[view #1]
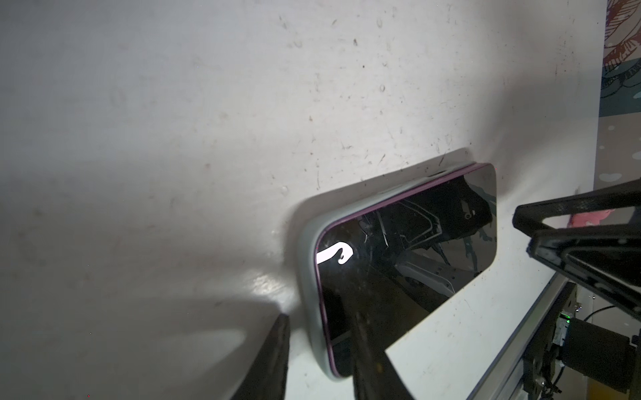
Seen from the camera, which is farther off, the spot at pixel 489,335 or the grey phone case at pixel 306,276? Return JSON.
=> {"answer": "spot at pixel 489,335"}
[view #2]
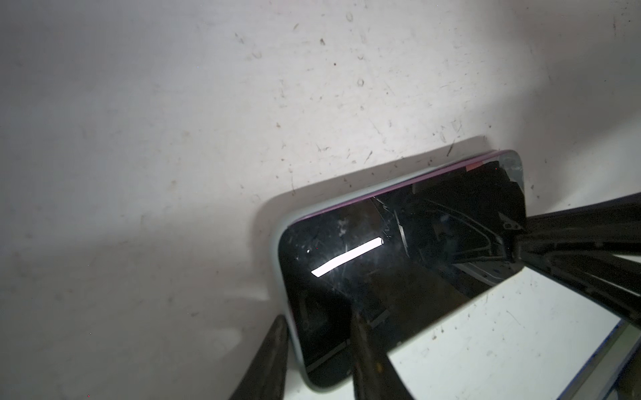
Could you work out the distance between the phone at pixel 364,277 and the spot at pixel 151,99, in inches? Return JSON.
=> {"answer_in": 4}
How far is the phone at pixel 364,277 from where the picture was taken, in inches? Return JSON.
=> {"answer_in": 4}
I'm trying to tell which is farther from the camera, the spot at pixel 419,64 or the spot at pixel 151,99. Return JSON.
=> {"answer": "spot at pixel 419,64"}
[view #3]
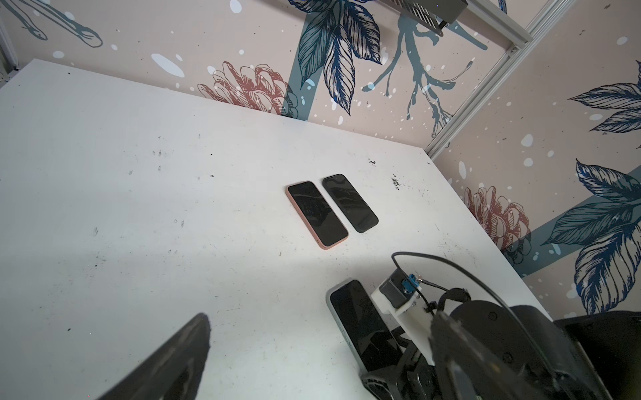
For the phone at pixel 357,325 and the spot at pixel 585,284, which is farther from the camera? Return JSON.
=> {"answer": "spot at pixel 585,284"}
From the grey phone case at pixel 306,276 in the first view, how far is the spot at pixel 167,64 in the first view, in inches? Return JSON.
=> {"answer_in": 3}
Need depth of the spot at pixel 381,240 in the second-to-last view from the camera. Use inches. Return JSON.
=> {"answer_in": 4}
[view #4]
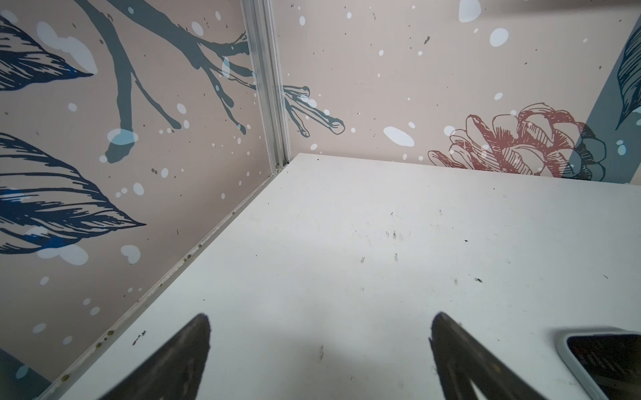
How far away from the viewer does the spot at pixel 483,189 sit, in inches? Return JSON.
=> {"answer_in": 15}
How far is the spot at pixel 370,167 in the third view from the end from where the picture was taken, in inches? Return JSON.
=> {"answer_in": 4}
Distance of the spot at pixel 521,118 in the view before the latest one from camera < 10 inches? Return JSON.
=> {"answer": false}
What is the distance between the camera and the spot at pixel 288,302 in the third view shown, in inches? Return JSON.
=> {"answer_in": 13}
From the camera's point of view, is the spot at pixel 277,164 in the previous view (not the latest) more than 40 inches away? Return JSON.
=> {"answer": false}
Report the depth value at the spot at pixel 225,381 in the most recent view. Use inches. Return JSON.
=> {"answer_in": 7}
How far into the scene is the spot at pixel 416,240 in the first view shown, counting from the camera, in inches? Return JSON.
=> {"answer_in": 5}
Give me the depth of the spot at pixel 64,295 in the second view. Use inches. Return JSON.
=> {"answer_in": 3}
